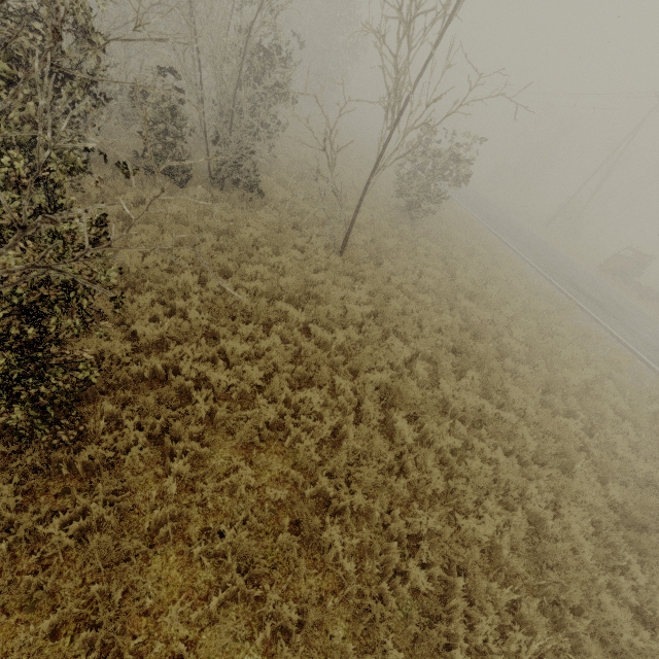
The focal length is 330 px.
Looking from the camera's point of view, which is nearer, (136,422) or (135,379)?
(136,422)

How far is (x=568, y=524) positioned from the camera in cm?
607

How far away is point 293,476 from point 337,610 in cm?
183

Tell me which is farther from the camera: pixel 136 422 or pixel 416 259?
pixel 416 259

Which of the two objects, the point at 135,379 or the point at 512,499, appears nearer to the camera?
the point at 135,379

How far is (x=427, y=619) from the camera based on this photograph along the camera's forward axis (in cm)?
447

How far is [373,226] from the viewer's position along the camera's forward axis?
15.1m

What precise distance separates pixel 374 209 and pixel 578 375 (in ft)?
38.2

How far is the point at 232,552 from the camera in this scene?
13.8ft

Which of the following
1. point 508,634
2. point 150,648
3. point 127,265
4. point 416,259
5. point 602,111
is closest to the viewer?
point 150,648

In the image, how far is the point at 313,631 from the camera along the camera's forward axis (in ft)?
12.2

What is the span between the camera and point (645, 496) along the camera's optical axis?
22.9 feet

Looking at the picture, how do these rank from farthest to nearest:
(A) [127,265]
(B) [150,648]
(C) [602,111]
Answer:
1. (C) [602,111]
2. (A) [127,265]
3. (B) [150,648]

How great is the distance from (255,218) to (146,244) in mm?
4159

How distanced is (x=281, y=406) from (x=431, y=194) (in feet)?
49.7

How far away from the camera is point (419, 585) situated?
14.6 feet

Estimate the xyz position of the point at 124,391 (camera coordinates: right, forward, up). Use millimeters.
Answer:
(-3419, 5484, -1037)

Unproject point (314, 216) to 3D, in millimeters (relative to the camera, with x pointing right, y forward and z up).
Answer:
(-586, 12938, 4427)

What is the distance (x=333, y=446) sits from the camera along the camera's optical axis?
19.8 feet

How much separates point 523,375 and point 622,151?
108 feet

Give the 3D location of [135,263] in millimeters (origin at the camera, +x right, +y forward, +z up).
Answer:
(-4388, 7449, 1501)

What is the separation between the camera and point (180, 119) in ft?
32.8

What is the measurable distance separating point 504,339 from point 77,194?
13241 mm
